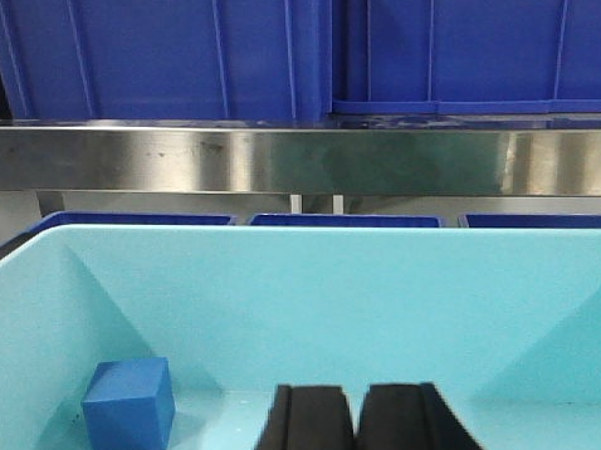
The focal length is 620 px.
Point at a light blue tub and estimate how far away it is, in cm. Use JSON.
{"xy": [330, 278], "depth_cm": 33.1}
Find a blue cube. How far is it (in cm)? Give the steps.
Position in the image: (127, 407)
Opposite edges: (83, 412), (173, 402)
Size in the image = √((173 − 83)² + (412 − 402)²) = 91 px
True size ≈ 4.6 cm
Distance from the camera = focal length × true size ÷ size in the image = 620 × 4.6 ÷ 91 = 31.3 cm
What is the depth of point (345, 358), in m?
0.352
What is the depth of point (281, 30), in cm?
57.2
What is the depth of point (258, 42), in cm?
57.8
